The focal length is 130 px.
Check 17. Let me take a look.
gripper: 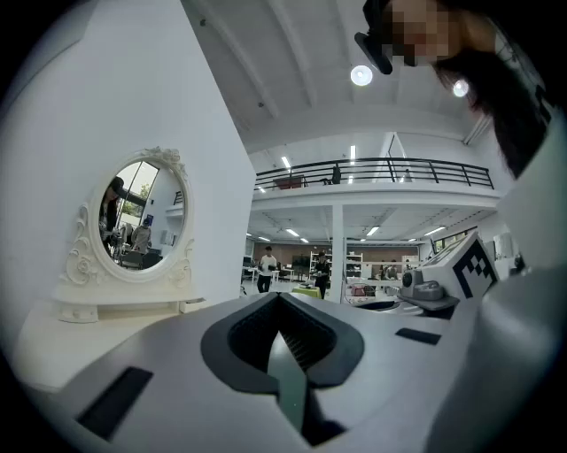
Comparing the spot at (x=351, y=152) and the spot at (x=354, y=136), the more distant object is the spot at (x=351, y=152).
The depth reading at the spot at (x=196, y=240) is 75 cm.
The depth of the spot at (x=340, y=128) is 367 cm.
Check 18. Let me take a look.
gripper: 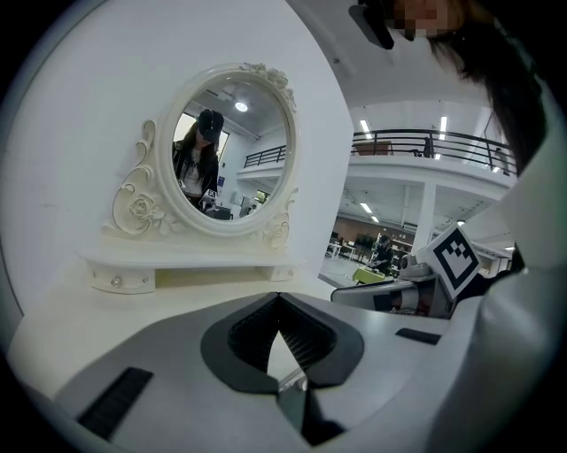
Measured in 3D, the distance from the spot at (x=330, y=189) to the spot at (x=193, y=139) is 83 cm.
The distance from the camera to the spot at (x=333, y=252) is 527 cm.
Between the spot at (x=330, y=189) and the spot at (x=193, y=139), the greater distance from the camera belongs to the spot at (x=330, y=189).
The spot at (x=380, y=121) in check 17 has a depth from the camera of 305 cm.
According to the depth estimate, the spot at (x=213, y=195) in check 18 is 41 cm from the camera.
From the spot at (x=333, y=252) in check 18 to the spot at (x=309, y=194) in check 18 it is 515 cm.
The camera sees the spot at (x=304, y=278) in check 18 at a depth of 62 cm.
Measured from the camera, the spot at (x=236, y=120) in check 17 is 403 cm away.
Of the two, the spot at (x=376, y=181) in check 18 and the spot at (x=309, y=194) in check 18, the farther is the spot at (x=376, y=181) in check 18.
